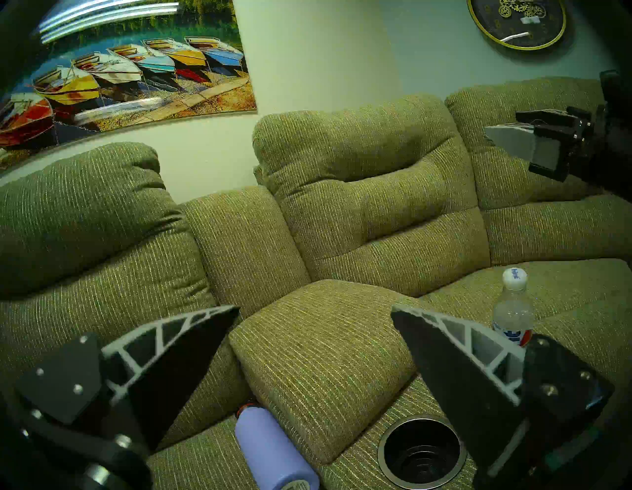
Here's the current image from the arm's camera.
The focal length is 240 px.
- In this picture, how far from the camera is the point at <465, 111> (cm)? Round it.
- 79 centimetres
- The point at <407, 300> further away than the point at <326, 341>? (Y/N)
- Y
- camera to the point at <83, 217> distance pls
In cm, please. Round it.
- 38 centimetres
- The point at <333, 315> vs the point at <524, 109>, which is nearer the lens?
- The point at <333, 315>
